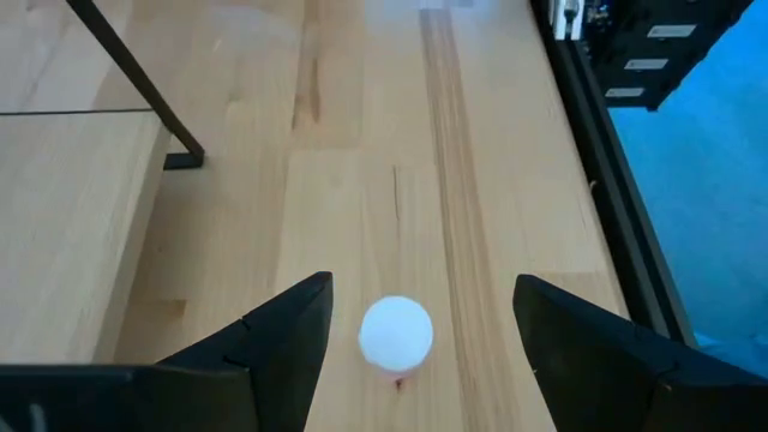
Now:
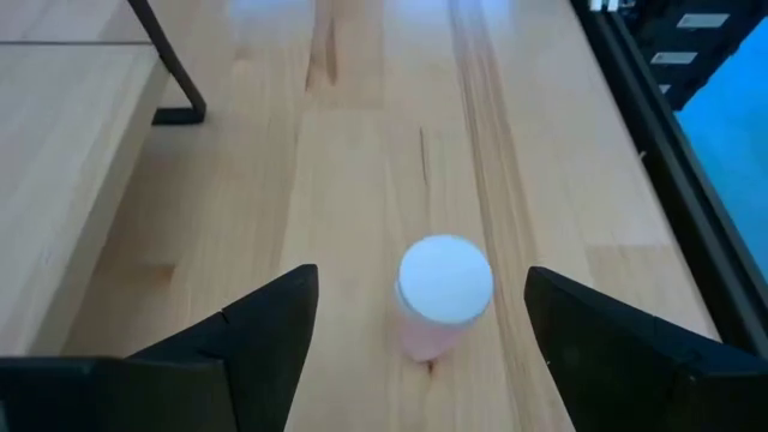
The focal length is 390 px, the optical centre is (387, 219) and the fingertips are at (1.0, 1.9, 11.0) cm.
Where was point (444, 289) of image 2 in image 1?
[395, 341]
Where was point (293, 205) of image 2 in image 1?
[283, 244]
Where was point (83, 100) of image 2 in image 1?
[101, 167]
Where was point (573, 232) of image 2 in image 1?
[523, 262]
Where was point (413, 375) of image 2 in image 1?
[384, 389]
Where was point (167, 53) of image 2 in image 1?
[168, 117]
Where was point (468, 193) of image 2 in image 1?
[434, 230]
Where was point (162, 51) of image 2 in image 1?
[163, 115]
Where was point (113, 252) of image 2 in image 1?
[134, 290]
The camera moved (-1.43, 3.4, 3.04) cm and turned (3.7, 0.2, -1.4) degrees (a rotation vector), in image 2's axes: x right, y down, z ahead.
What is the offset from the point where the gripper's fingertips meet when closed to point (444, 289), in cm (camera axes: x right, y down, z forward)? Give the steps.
Same point in image 1: (395, 341)
Lens distortion: small
Corrected for the turn = (395, 341) rotated by (-3.7, -0.2, 1.4) degrees = (390, 369)
Parallax in y = 369 - 289 = 80 px
Pixels from centre = 369 - 219 = 150 px
Depth = (focal length · move down - pixels from centre · move ahead) / parallax = (390 · 3.4 - 150 · 3.04) / 80 = (1326 - 456) / 80 = 870 / 80 = 10.9 cm
Right of the camera = (x - centre x) · depth / focal length = (444 - 387) · 10.9 / 390 = 1.6 cm
Down from the camera = (y - centre y) · depth / focal length = (289 - 219) · 10.9 / 390 = 2.0 cm
From the fingertips = (right, down, depth) - fingertips = (1.6, 2.0, 10.9) - (1.0, 1.9, 11.0) = (0.6, 0.1, -0.1) cm
Between the fingers? yes
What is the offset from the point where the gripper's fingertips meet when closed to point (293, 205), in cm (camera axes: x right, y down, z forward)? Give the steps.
Same point in image 1: (283, 244)
Lens distortion: small
Corrected for the turn = (283, 244) rotated by (-3.7, -0.2, 1.4) degrees = (280, 267)
Parallax in y = 267 - 205 = 62 px
Pixels from centre = 267 - 219 = 48 px
Depth = (focal length · move down - pixels from centre · move ahead) / parallax = (390 · 3.4 - 48 · 3.04) / 62 = (1326 - 145.92) / 62 = 1180.08 / 62 = 19.0 cm
Right of the camera = (x - centre x) · depth / focal length = (293 - 387) · 19.0 / 390 = -4.6 cm
Down from the camera = (y - centre y) · depth / focal length = (205 - 219) · 19.0 / 390 = -0.7 cm
From the fingertips = (right, down, depth) - fingertips = (-4.6, -0.7, 19.0) - (1.0, 1.9, 11.0) = (-5.6, -2.6, 8.0) cm
Between the fingers? no
